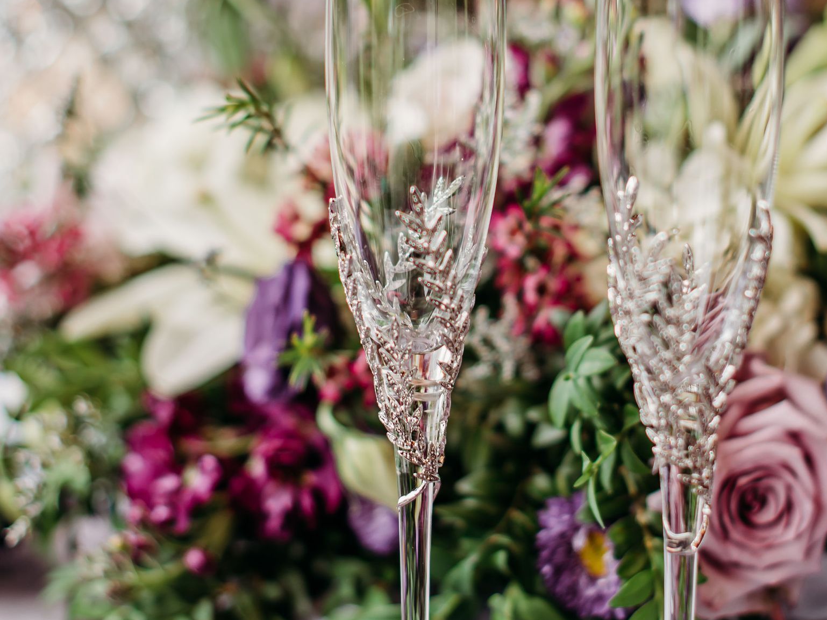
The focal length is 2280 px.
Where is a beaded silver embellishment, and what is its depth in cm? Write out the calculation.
Location: (681, 336)
Edges: (634, 178), (696, 491)
Apparent size = √((696 − 634)² + (491 − 178)²) = 319 px
True size ≈ 7.3 cm
Distance = focal length × true size ÷ apparent size = 2280 × 7.3 ÷ 319 = 52.2 cm
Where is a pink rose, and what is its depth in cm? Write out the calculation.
Location: (773, 489)
Edges: (745, 613), (801, 378)
Apparent size = √((801 − 745)² + (613 − 378)²) = 242 px
True size ≈ 6.2 cm
Distance = focal length × true size ÷ apparent size = 2280 × 6.2 ÷ 242 = 58.4 cm
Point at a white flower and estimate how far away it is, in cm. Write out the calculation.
Location: (189, 223)
Edges: (152, 387), (220, 97)
Apparent size = √((220 − 152)² + (387 − 97)²) = 298 px
True size ≈ 9.1 cm
Distance = focal length × true size ÷ apparent size = 2280 × 9.1 ÷ 298 = 69.6 cm
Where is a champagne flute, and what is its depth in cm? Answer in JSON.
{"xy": [686, 285], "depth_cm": 51.4}
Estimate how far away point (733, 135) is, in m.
0.508
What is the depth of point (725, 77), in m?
0.507
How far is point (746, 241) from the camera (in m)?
0.517
